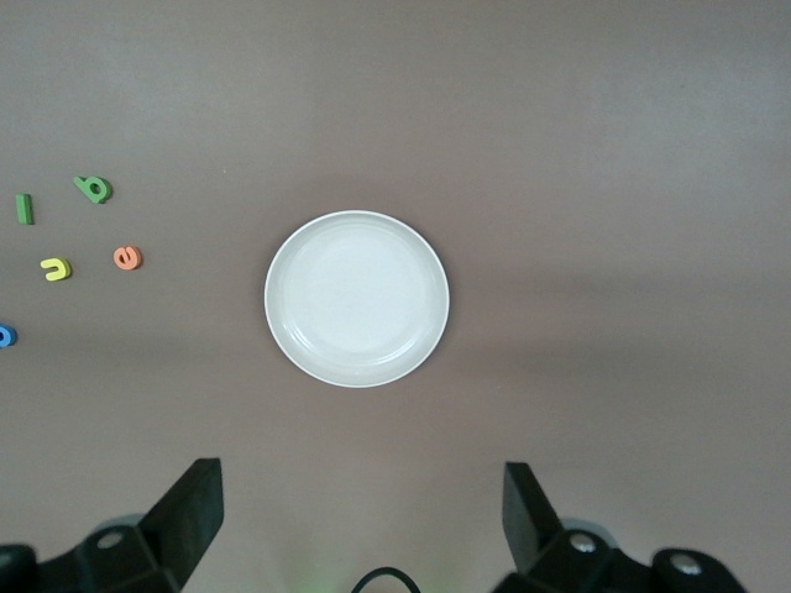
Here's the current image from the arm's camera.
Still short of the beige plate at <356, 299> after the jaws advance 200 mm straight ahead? yep
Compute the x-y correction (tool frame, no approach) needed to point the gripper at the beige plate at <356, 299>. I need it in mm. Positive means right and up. -33, +15
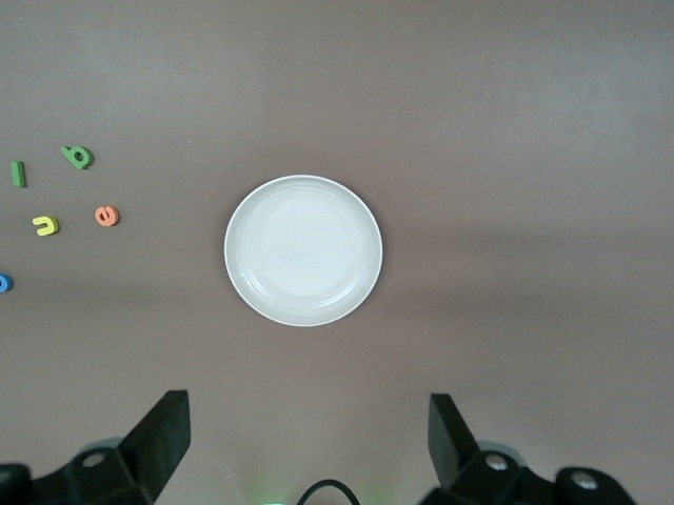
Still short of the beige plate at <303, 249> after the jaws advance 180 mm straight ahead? yep
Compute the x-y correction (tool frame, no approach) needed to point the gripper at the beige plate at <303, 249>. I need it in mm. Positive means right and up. -32, +22
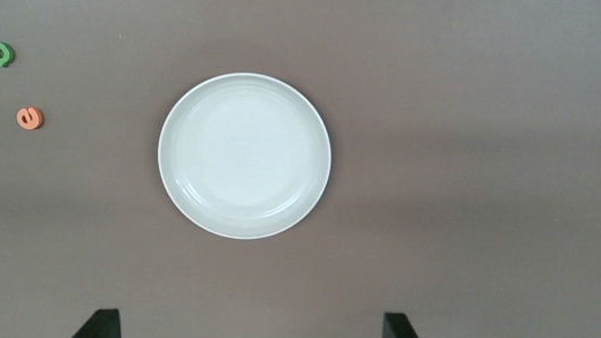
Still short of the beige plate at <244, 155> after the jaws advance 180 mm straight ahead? yep
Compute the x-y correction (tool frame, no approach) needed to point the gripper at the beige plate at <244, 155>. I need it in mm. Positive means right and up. -34, +22
